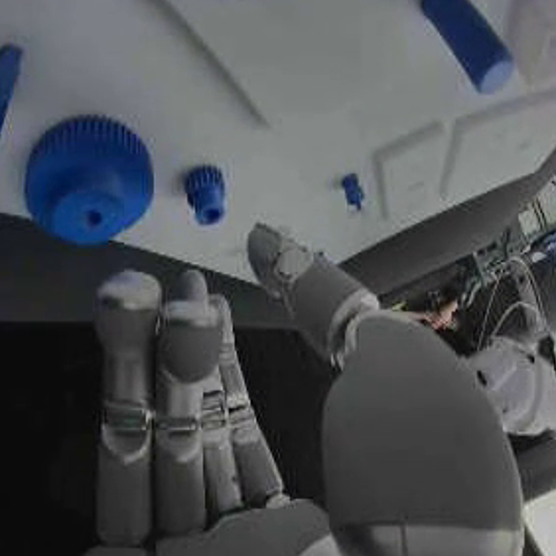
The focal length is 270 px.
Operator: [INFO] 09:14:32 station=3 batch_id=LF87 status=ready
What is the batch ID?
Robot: The batch ID is LF87.
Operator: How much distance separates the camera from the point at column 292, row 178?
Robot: In this image, the depth of the point at column 292, row 178 is roughly 17.5 cm.
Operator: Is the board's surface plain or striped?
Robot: Plain
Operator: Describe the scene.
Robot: A grey robotic hand with jointed fingers reaches toward a pale board. Several blue parts sit on the board, including a big toothed wheel, a smaller toothed piece and a rod. Cables and other equipment are visible in the background on the right.
